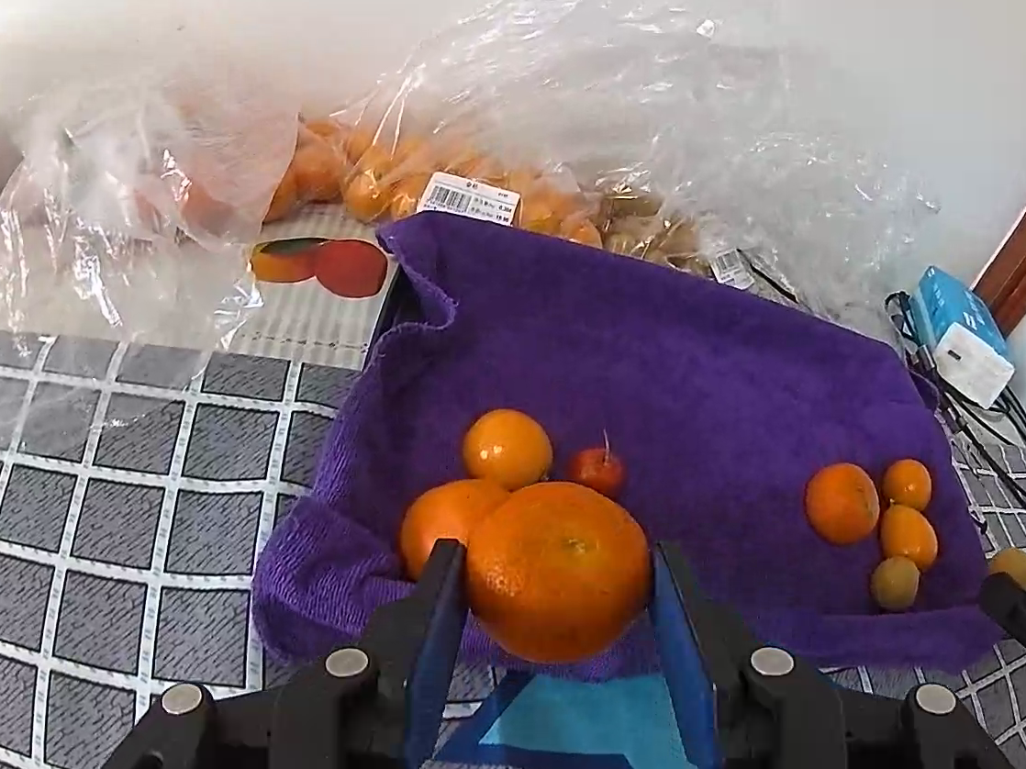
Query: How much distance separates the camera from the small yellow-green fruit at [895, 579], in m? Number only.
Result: 0.232
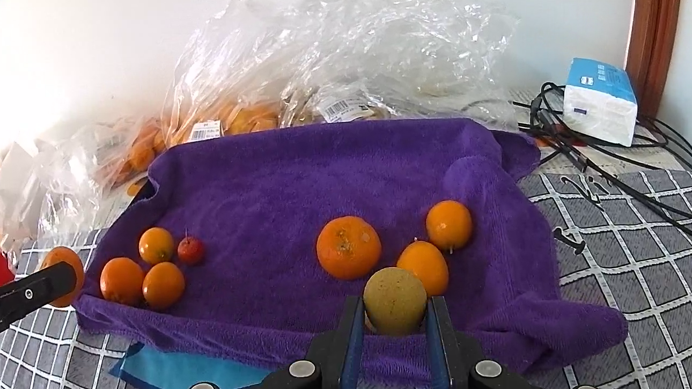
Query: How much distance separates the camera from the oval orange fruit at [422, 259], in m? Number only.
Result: 0.188
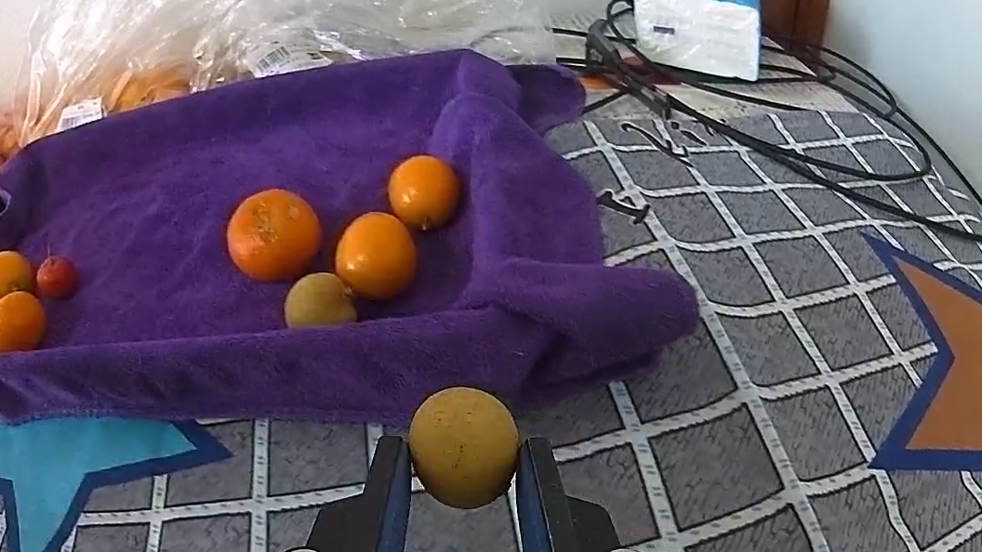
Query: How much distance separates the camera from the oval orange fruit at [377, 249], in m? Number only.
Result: 0.214
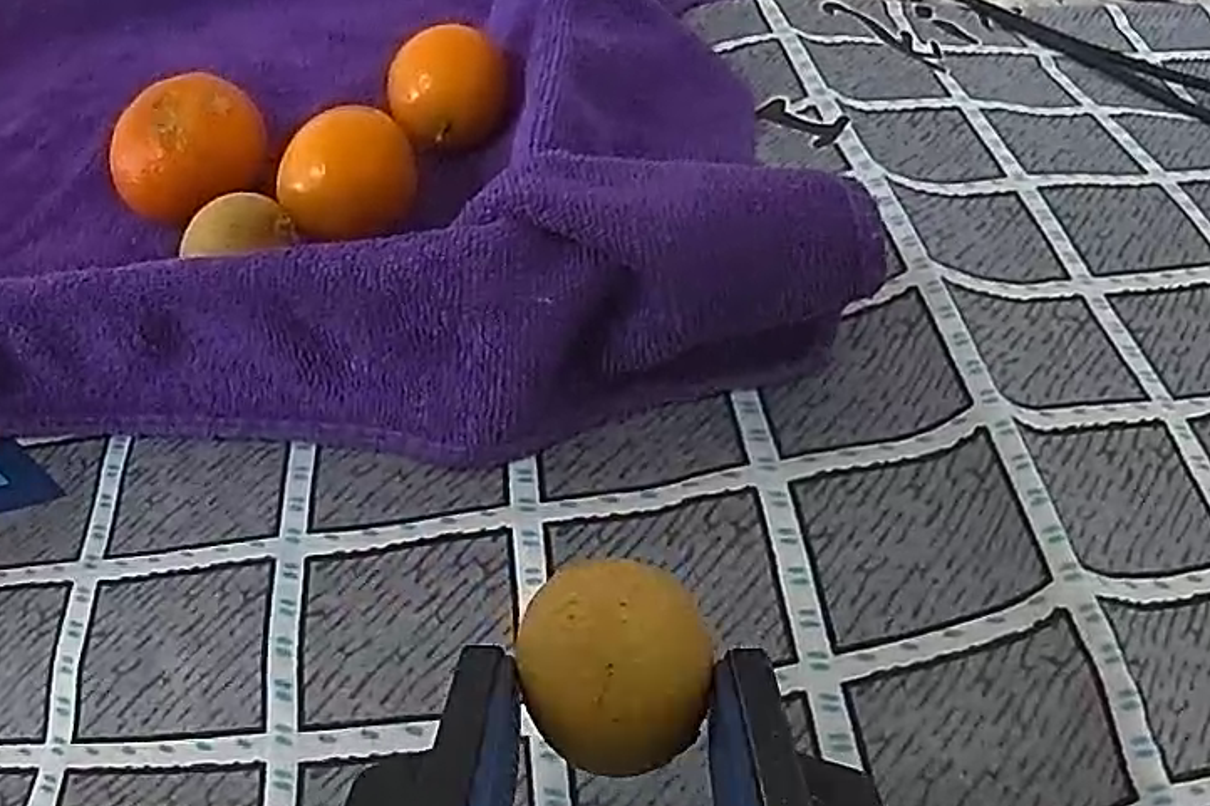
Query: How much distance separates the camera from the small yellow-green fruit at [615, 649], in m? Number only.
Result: 0.110
